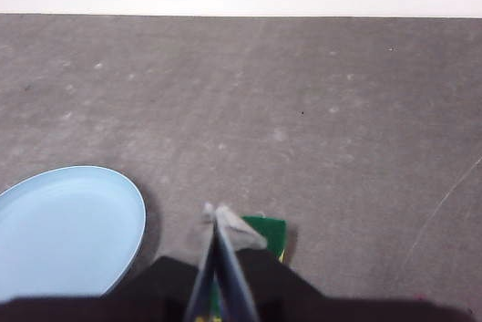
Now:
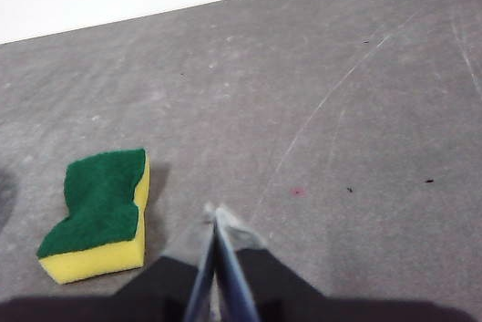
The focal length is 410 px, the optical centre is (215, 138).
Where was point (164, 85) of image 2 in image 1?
[286, 123]
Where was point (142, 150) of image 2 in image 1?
[283, 223]
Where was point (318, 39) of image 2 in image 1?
[444, 107]
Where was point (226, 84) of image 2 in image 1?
[348, 141]
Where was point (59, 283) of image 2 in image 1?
out of view
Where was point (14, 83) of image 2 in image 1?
[137, 76]
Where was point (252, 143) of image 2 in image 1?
[378, 227]
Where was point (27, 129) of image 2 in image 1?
[159, 141]
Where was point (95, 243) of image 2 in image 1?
hidden
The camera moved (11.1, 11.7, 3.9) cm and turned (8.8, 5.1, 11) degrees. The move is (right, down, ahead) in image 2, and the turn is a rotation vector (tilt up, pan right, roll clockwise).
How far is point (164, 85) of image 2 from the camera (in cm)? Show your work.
Match in image 1: (286, 123)
Lens distortion: small
With the camera's turn undone = (286, 123) rotated by (-8.8, -5.1, -11) degrees = (251, 176)
Disparity in y = 176 − 85 = 91 px
Pixels from centre = 176 − 138 = 38 px
Depth = (focal length × move down − pixels from centre × move ahead) / disparity = (410 × 11.7 − 38 × 3.9) / 91 = (4797 − 148.2) / 91 = 4648.8 / 91 = 51.1 cm
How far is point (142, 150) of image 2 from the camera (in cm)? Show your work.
Match in image 1: (283, 223)
Lens distortion: small
With the camera's turn undone = (283, 223) rotated by (-8.8, -5.1, -11) degrees = (270, 278)
Disparity in x = 270 − 142 = 128 px
Pixels from centre = 270 − 215 = 55 px
Depth = (focal length × move right − pixels from centre × move ahead) / disparity = (410 × 11.1 − 55 × 3.9) / 128 = (4551 − 214.5) / 128 = 4336.5 / 128 = 33.9 cm
